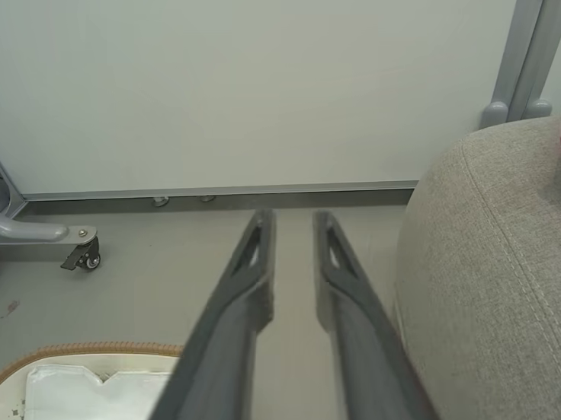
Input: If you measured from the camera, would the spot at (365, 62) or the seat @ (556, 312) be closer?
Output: the seat @ (556, 312)
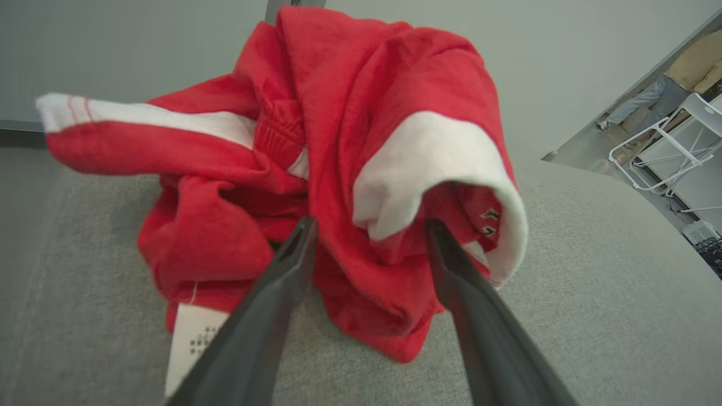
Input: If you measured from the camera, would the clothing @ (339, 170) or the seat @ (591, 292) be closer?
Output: the clothing
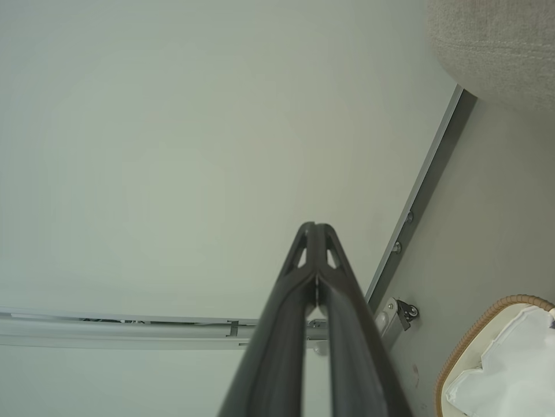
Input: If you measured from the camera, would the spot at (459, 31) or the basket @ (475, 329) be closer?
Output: the spot at (459, 31)
